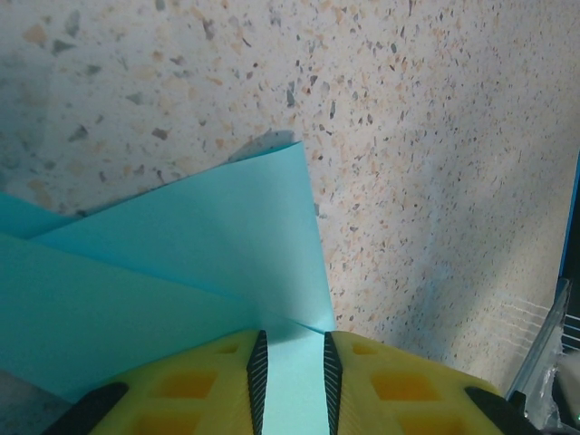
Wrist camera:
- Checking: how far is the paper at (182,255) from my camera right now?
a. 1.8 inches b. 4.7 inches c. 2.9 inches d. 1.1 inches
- c
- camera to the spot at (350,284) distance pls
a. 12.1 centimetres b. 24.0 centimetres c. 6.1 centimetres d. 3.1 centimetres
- a
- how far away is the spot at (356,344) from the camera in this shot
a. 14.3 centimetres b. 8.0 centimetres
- b
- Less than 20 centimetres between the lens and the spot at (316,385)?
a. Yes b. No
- a
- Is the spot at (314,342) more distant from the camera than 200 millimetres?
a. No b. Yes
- a
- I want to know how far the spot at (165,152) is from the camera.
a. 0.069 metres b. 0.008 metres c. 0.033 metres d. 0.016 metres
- a
